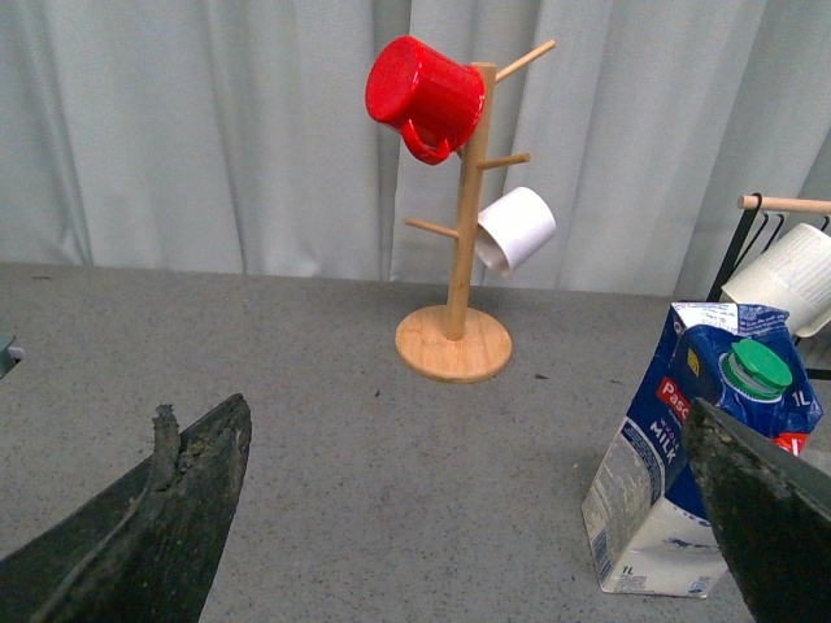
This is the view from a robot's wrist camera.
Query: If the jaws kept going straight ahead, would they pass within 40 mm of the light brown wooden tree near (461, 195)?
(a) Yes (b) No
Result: b
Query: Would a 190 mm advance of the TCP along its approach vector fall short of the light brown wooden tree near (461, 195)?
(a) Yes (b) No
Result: a
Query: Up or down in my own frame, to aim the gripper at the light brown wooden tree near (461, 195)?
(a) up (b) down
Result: b
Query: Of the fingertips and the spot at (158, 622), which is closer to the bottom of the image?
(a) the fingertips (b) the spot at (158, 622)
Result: b
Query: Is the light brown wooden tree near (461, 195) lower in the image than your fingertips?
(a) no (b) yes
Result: a
